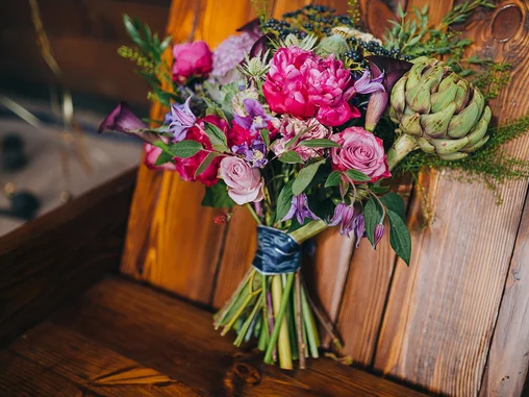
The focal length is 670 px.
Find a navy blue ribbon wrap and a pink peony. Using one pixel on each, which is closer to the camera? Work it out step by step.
Navy blue ribbon wrap: at (276, 252), depth ≈ 74.8 cm
Pink peony: at (309, 87), depth ≈ 60.1 cm
Comparison: 60.1 < 74.8
Closer: pink peony
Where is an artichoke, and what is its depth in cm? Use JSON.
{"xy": [436, 113], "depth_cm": 61.5}
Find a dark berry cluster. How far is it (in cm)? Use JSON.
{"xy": [306, 22], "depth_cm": 77.9}
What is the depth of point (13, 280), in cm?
77.3
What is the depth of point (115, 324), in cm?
82.8
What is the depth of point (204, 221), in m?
0.896
